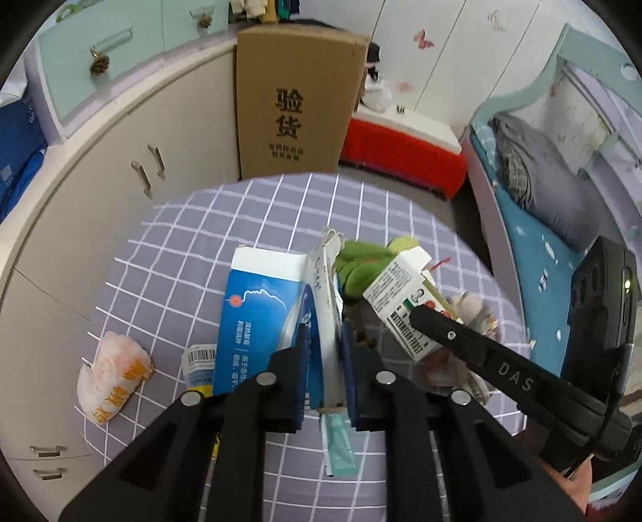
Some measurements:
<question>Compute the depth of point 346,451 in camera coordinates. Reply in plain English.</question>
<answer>Maybe 187 mm.</answer>
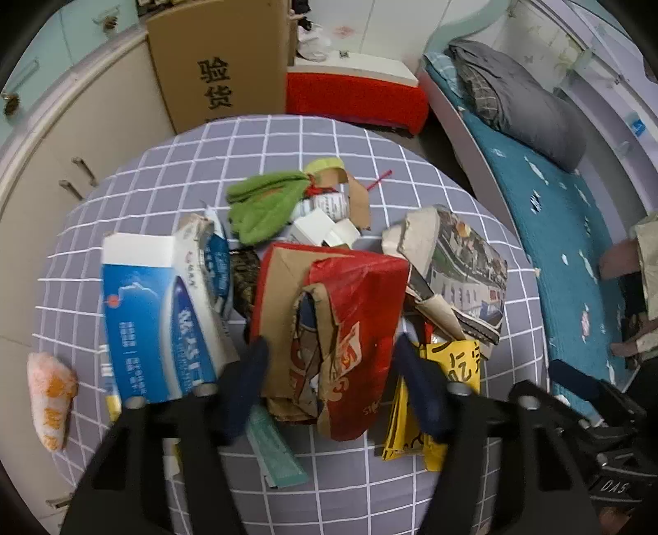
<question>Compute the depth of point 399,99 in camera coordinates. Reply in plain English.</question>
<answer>Maybe 1059 mm.</answer>
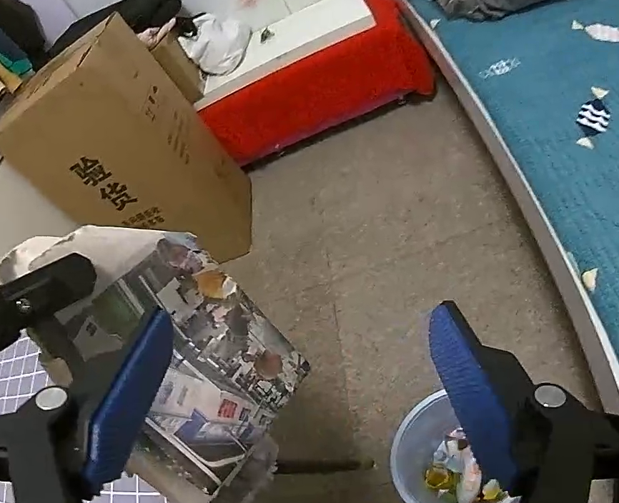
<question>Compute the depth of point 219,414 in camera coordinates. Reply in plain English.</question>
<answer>Maybe 199 mm.</answer>
